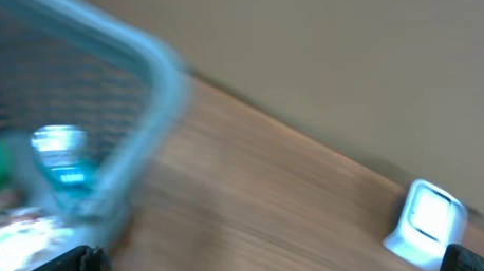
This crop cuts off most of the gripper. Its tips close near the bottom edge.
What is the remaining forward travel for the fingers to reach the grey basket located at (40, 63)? 30.1 centimetres
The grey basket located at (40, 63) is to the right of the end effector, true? no
